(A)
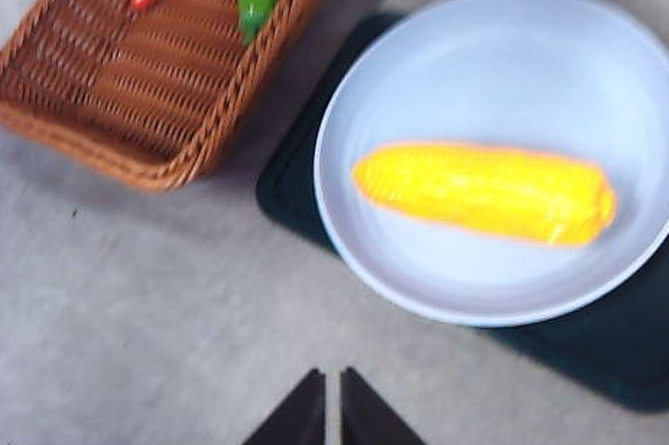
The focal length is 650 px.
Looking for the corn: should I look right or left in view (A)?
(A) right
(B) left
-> A
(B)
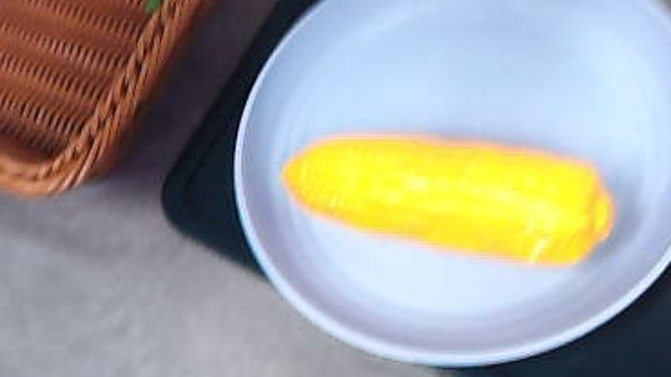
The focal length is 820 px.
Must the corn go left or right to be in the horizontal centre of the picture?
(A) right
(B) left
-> B
